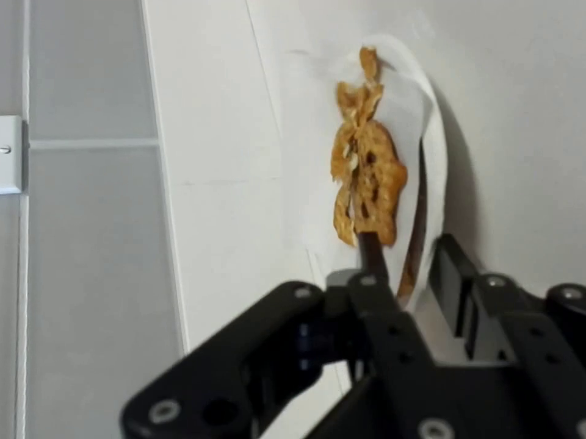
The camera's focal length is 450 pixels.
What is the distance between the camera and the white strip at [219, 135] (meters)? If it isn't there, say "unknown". 0.413 m
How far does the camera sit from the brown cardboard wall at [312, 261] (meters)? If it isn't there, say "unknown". unknown
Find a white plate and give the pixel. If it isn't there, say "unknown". [436, 152]
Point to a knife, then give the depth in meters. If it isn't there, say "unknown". unknown
